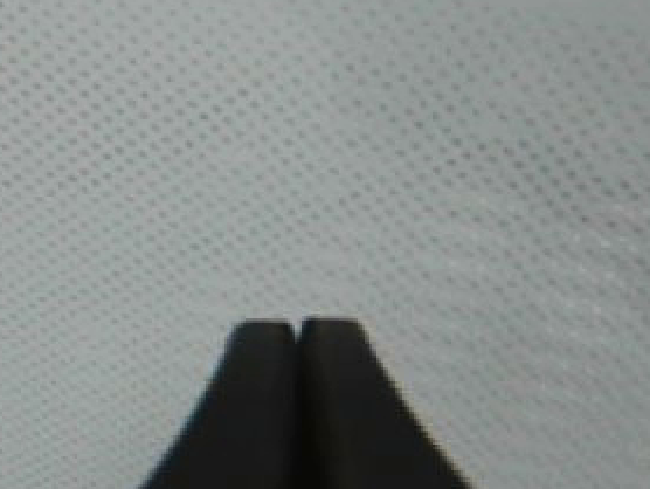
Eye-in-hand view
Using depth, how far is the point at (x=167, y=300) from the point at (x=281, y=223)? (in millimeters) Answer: approximately 50 mm
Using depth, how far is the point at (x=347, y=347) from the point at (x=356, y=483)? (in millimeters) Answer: approximately 27 mm
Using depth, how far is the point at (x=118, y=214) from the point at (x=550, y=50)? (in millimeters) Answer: approximately 135 mm
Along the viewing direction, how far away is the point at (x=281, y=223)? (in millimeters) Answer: approximately 337 mm
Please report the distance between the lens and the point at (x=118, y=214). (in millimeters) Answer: approximately 345 mm
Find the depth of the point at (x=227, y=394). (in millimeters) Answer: approximately 101 mm
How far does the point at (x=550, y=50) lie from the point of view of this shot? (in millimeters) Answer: approximately 304 mm
